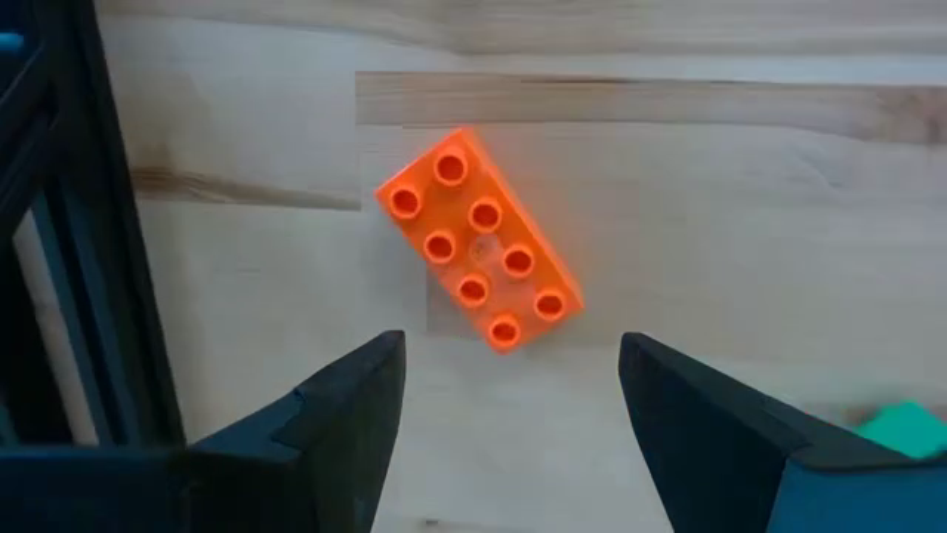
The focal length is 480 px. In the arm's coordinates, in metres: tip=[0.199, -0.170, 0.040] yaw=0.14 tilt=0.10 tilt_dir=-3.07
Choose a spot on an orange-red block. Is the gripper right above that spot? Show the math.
Orange-red block: at (480, 259)
Spot straight below the gripper: (523, 292)
Error right in the image ≈ -0.013 m
Error up in the image ≈ 0.010 m
Image right, in the arm's axes = (cos(yaw), sin(yaw)) = (cos(0.14), sin(0.14)) = (0.990, 0.140)
Image up, in the arm's axes = (-sin(yaw), cos(yaw)) = (-0.140, 0.990)
Move = error right × image right + error up × image up = -0.013 × (0.990, 0.140) + 0.010 × (-0.140, 0.990) = (-0.014, 0.008) m
Target = tip + move = (0.199, -0.170) + (-0.014, 0.008) = (0.185, -0.162) m
Length of the move = √((-0.014)² + 0.008²) = 0.016 m
Lined up (within 0.02 m)? 0.016 < 0.02, so yes
